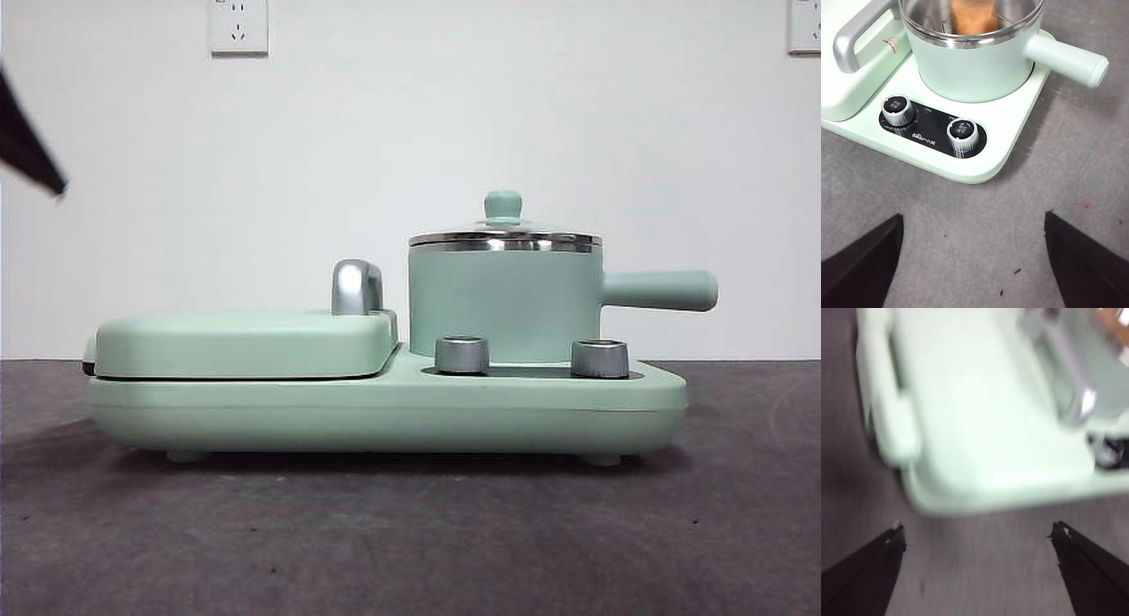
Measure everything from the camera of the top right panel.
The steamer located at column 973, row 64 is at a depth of 29.7 cm.
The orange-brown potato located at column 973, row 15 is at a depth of 31.4 cm.
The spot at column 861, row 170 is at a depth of 37.4 cm.
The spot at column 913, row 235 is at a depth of 32.5 cm.
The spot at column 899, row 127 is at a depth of 33.3 cm.
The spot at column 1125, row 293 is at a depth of 6.8 cm.
